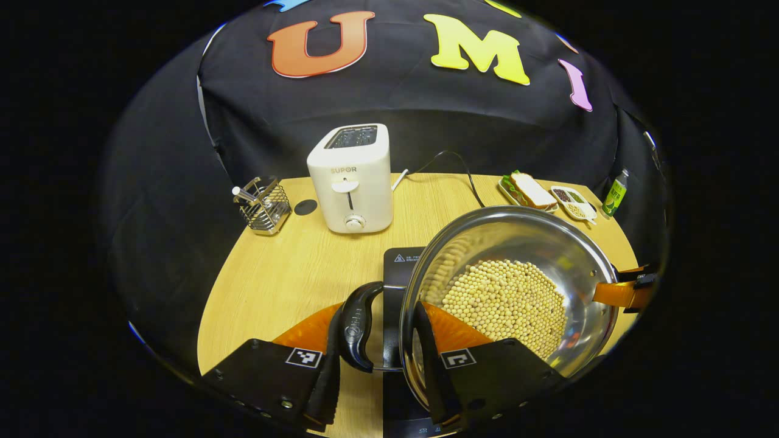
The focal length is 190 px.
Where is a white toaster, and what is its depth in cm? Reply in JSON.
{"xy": [347, 160], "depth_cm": 21.9}
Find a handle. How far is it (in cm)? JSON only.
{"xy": [355, 320], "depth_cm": 10.8}
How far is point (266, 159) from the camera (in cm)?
46.8
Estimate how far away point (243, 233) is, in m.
0.317
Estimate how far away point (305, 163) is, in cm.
49.7
